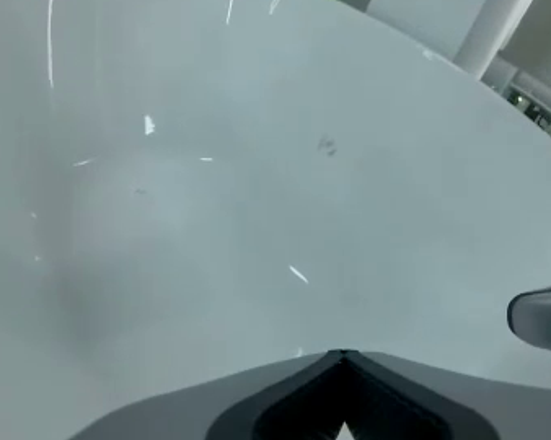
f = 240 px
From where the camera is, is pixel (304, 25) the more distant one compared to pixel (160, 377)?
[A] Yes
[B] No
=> A
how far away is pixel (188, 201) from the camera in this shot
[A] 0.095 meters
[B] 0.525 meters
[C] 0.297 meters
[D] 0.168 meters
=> B
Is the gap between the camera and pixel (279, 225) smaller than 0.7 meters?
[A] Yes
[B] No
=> A
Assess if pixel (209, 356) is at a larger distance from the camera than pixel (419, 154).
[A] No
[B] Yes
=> B
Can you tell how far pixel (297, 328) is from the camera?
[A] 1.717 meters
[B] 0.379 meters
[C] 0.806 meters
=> B
